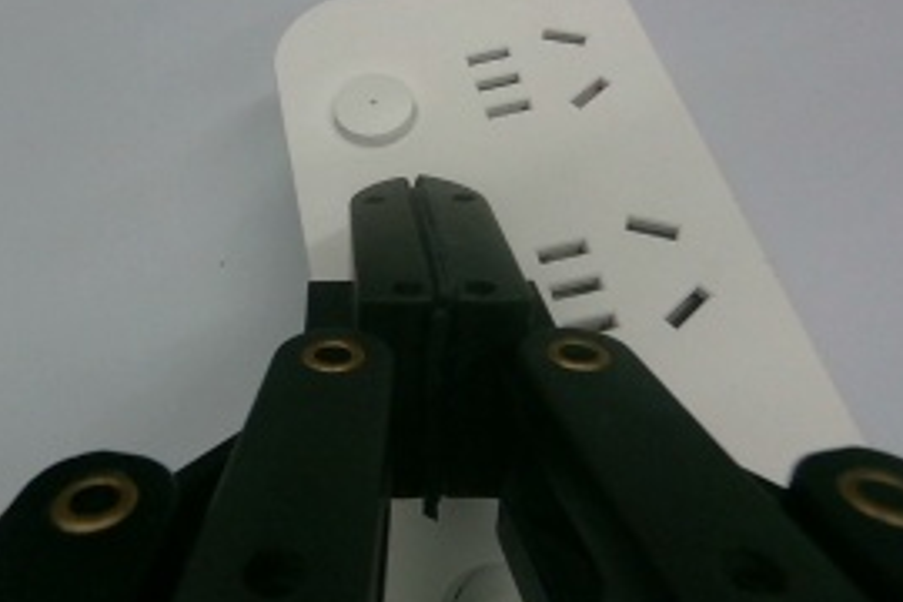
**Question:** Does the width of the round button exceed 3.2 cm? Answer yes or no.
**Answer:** No.

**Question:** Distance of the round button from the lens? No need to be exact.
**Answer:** 13 cm.

